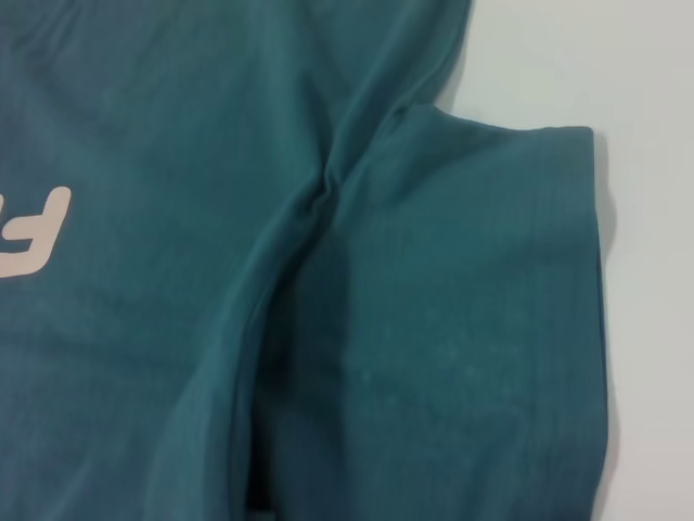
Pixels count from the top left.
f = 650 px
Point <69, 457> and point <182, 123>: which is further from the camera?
point <182, 123>
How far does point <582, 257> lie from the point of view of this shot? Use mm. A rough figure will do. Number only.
241
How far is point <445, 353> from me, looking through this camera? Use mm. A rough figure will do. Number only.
234
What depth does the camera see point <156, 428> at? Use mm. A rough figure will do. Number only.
240
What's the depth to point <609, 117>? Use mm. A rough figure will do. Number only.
270
